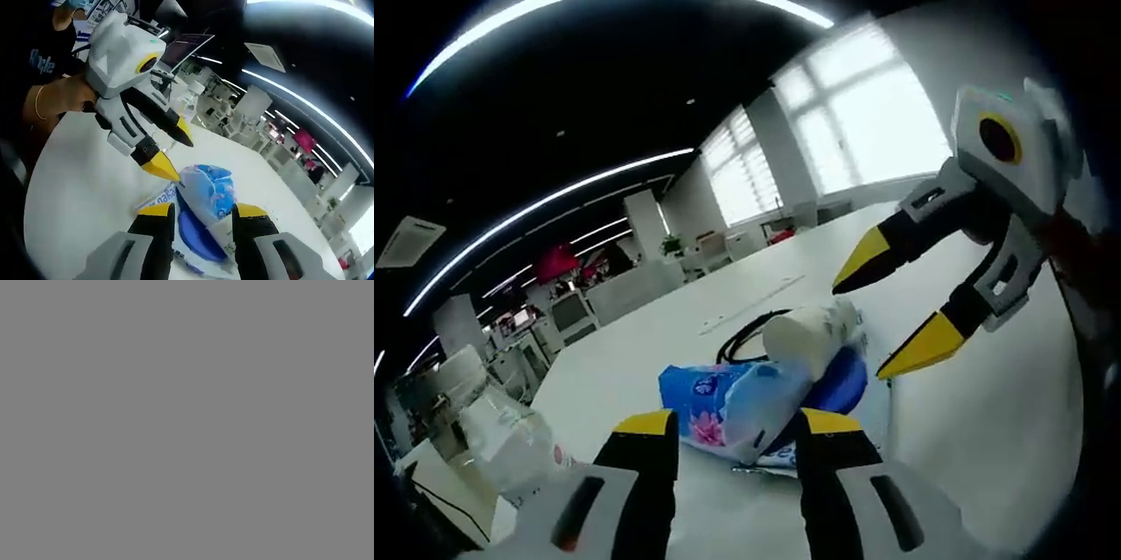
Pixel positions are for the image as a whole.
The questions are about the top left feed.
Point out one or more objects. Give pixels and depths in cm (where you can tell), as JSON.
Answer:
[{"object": "bracelet", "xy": [35, 104]}, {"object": "packet", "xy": [208, 188], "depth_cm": 18.9}]

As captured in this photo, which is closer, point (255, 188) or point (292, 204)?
point (255, 188)

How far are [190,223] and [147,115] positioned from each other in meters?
0.170

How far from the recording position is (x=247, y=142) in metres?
3.042

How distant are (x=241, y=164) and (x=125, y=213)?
0.522 meters

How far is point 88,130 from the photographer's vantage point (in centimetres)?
22.4

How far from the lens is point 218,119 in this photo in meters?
3.731

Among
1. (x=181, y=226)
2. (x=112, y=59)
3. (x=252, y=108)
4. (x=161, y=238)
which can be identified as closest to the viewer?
(x=161, y=238)

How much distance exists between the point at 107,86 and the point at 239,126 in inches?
123.08

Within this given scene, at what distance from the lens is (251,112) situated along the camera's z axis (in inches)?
180.86

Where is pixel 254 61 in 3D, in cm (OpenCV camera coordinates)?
(209.1, -259.1, 344.9)

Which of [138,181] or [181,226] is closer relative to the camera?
[181,226]

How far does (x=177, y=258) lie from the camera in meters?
0.125

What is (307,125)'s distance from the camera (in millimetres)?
3281

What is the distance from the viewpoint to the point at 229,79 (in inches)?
190.86

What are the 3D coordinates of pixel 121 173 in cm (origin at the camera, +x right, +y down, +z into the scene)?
(-11.1, 5.5, 20.4)

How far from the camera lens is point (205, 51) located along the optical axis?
4.576m

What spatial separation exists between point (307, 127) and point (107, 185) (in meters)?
5.361
